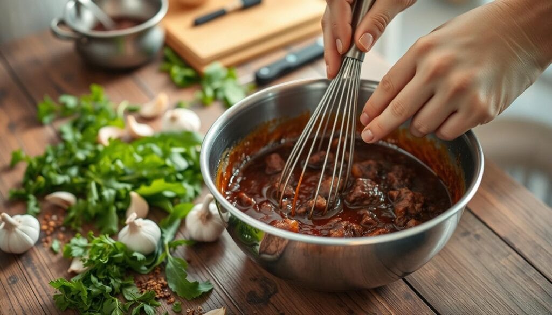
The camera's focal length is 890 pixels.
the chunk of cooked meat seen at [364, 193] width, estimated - 3.6 centimeters
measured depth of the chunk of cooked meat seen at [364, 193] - 88.2 centimeters
